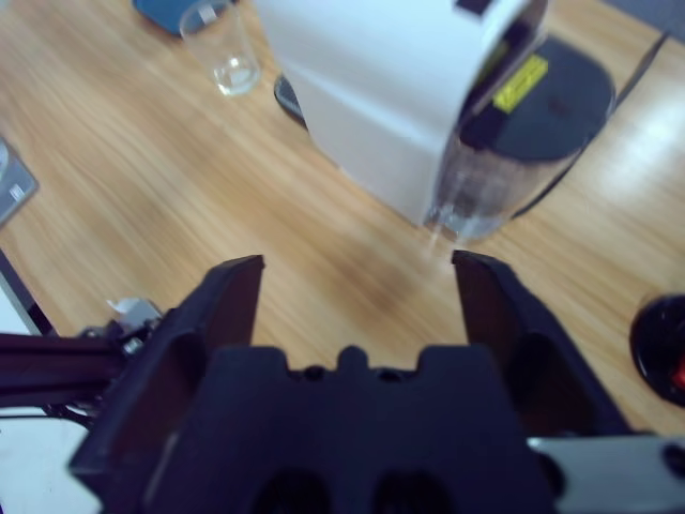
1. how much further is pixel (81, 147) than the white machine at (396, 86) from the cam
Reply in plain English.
The gap is 9.1 inches.
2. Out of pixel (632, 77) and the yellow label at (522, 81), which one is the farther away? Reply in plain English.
I'd go with pixel (632, 77).
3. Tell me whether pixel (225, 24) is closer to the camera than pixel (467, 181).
No
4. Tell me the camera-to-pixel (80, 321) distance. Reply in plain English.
Maybe 14.6 inches.
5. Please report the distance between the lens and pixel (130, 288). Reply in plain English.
14.8 inches, roughly.
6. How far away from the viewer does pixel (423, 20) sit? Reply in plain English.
The depth is 6.8 inches.
